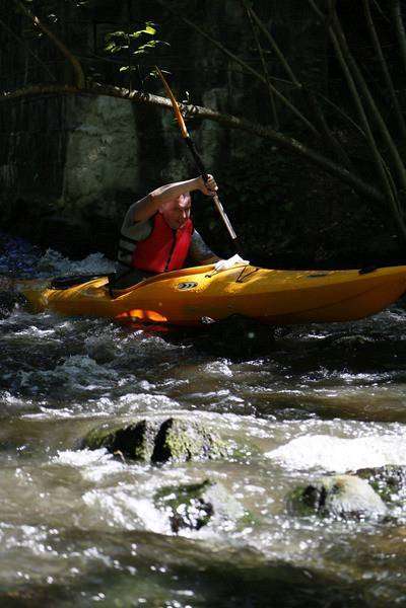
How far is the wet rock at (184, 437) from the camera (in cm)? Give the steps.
Edges: (151, 457), (226, 451)
True size ≈ 28.0 cm
Apparent size = √((226 − 151)² + (457 − 451)²) = 75 px
Focal length ≈ 1700 px
Depth = focal length × true size ÷ apparent size = 1700 × 28.0 ÷ 75 = 634.7 cm
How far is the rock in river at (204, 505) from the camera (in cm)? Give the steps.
Edges: (157, 509), (230, 494)
True size ≈ 23.3 cm
Apparent size = √((230 − 157)² + (509 − 494)²) = 75 px
Depth = focal length × true size ÷ apparent size = 1700 × 23.3 ÷ 75 = 528.1 cm
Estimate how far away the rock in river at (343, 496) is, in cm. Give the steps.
Edges: (287, 500), (383, 501)
True size ≈ 30.1 cm
Apparent size = √((383 − 287)² + (501 − 500)²) = 96 px
Depth = focal length × true size ÷ apparent size = 1700 × 30.1 ÷ 96 = 533.0 cm
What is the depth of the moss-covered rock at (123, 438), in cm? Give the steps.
Edges: (81, 439), (152, 454)
True size ≈ 27.4 cm
Apparent size = √((152 − 81)² + (454 − 439)²) = 73 px
Depth = focal length × true size ÷ apparent size = 1700 × 27.4 ÷ 73 = 638.1 cm
